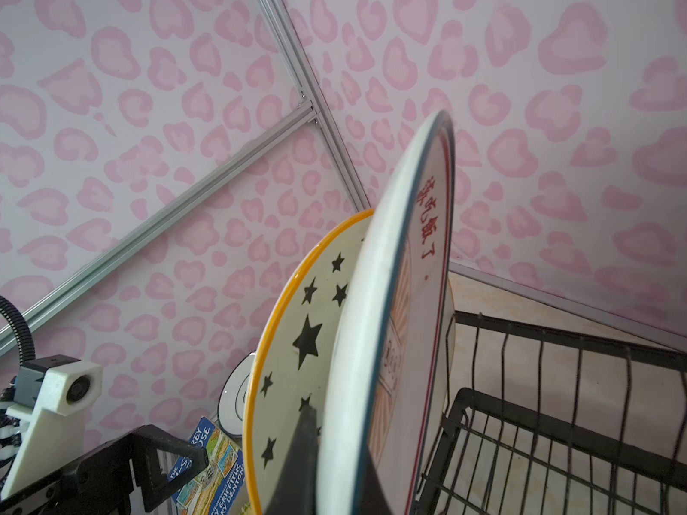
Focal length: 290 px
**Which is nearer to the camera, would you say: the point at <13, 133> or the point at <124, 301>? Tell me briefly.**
The nearer one is the point at <13, 133>.

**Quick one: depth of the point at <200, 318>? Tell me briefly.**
65.9 cm from the camera.

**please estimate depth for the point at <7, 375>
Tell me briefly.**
Roughly 48.2 cm.

